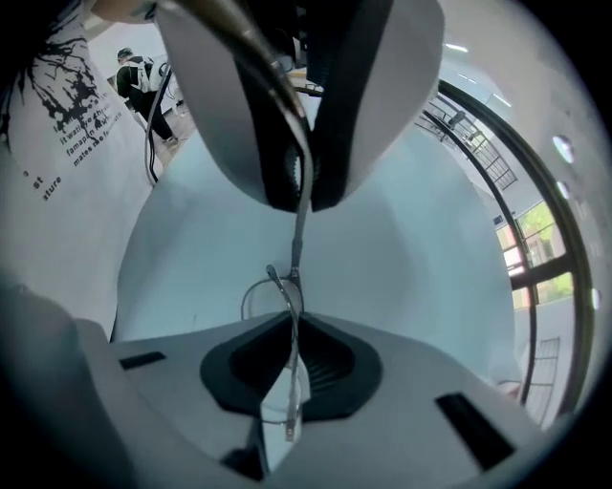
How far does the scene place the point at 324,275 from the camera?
0.134m

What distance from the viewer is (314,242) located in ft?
0.484

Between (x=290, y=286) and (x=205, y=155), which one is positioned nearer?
(x=290, y=286)

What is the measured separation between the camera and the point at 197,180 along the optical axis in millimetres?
172

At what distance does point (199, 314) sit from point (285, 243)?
0.109 meters

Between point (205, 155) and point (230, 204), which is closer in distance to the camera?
point (230, 204)

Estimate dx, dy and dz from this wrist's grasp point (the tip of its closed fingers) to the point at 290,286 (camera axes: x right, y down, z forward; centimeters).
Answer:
(-0.1, -1.4, 2.2)

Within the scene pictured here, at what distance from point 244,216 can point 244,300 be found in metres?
0.089

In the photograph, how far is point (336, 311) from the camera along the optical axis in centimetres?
12.2

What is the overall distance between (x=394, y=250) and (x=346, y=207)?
0.077m

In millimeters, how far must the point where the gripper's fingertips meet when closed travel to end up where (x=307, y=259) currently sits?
52

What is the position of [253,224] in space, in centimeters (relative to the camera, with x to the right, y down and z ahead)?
(-4.8, -1.9, 15.0)

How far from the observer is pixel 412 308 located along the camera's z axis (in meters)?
0.125

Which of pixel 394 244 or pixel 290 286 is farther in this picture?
pixel 394 244

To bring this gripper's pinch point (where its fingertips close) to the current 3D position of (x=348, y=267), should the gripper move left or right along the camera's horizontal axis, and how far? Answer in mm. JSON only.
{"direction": "right", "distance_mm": 57}

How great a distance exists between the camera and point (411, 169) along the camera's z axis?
0.226 m

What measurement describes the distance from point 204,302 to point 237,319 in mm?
37

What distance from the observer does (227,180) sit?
174 mm

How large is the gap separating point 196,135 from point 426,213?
457mm

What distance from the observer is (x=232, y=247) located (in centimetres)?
13.8

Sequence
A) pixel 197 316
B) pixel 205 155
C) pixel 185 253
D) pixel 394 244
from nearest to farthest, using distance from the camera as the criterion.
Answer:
pixel 197 316
pixel 185 253
pixel 394 244
pixel 205 155

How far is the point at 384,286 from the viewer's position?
133 millimetres

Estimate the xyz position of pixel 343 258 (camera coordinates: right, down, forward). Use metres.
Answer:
(0.046, 0.016, 0.143)

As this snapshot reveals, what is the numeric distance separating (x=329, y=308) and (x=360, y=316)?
0.031 m

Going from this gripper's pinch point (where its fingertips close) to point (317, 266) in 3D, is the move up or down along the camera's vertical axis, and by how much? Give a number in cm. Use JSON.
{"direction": "up", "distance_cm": 3.0}

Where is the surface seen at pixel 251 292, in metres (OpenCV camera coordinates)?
(-0.043, 0.045, 0.123)

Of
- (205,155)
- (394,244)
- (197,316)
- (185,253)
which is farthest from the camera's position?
(205,155)
